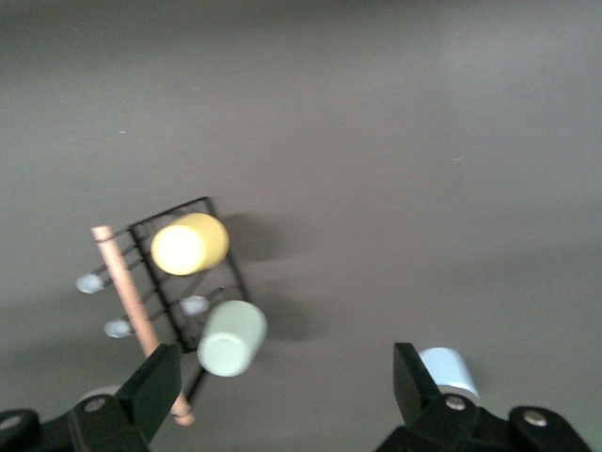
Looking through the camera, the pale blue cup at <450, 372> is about fifty-three centimetres away.
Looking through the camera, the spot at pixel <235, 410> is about sixty-two centimetres away.
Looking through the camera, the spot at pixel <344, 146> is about fifty-three centimetres away.
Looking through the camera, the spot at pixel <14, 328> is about sixty centimetres away.
